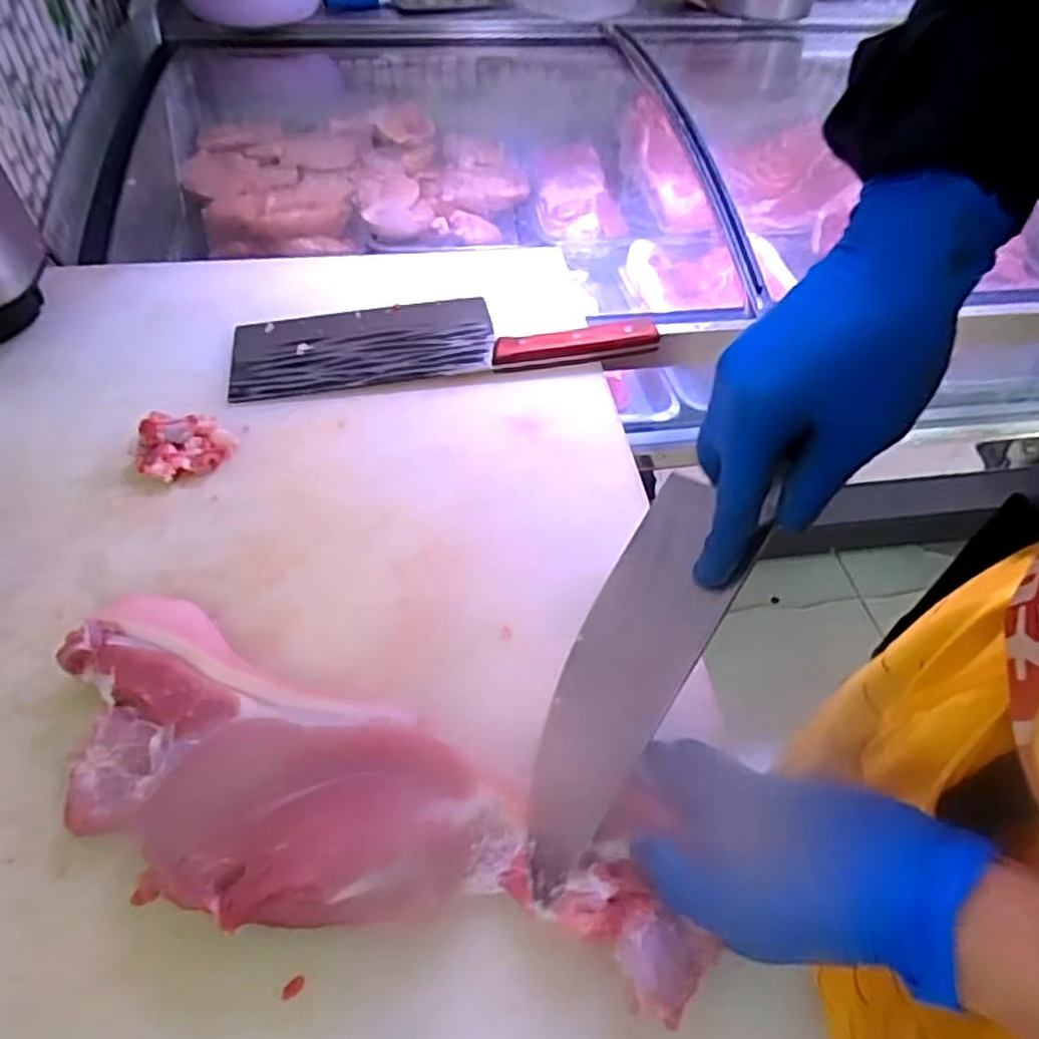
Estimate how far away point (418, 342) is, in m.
0.576
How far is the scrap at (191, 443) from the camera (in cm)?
48.3
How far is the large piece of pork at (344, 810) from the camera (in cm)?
31.8
